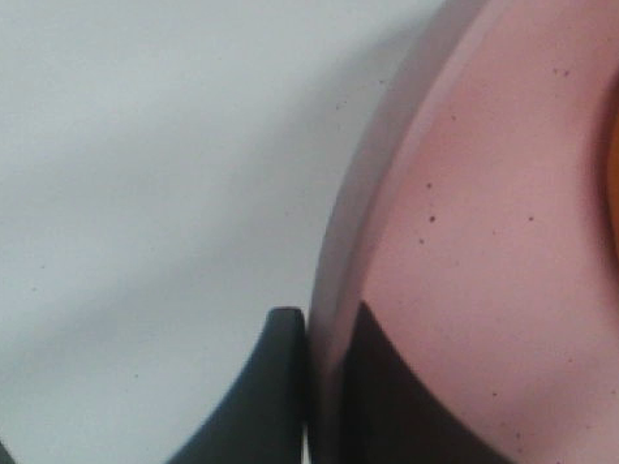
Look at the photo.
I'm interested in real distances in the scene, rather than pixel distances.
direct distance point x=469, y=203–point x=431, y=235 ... 1.0 cm
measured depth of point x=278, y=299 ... 27.2 cm
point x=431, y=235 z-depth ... 12.8 cm
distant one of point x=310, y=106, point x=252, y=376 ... Point x=310, y=106
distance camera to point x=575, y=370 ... 15.2 cm
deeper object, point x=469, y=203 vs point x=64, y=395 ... Point x=64, y=395
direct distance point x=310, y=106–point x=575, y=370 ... 14.2 cm
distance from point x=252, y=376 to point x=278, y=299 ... 18.1 cm
